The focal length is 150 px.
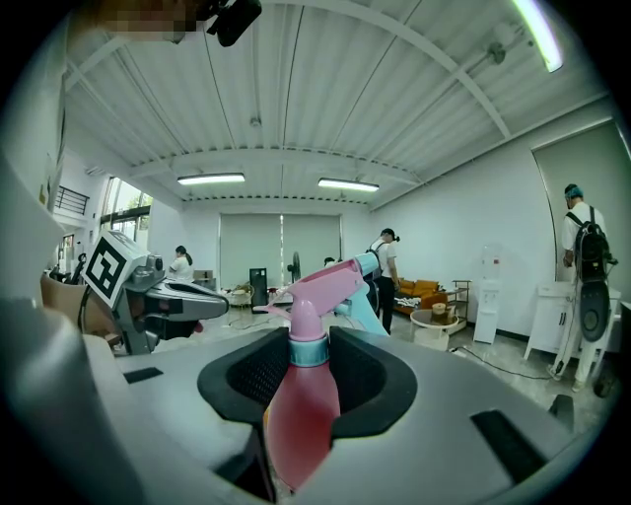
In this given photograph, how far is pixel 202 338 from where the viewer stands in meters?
1.759

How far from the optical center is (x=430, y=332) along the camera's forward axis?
1467mm

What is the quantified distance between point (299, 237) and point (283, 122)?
274.8 centimetres

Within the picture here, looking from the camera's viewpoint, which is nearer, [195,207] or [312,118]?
[312,118]

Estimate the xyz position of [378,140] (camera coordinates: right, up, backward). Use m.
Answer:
(0.880, 1.580, -1.716)

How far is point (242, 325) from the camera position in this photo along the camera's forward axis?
2360 mm

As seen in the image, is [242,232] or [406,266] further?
[242,232]

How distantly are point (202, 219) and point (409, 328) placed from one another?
5.144 metres

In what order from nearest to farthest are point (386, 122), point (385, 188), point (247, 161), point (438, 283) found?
point (386, 122), point (247, 161), point (438, 283), point (385, 188)

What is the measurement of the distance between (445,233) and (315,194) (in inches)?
118.02

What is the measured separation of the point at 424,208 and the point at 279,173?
9.807ft

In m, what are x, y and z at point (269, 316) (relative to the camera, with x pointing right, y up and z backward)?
(-0.965, -1.337, -2.901)

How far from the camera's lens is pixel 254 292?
3117 millimetres

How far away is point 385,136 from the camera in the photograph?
5.329 feet

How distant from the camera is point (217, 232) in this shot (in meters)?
3.426

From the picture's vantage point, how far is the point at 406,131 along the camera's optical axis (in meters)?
1.456

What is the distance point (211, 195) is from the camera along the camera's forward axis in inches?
123.69

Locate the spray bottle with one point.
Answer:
(301, 399)
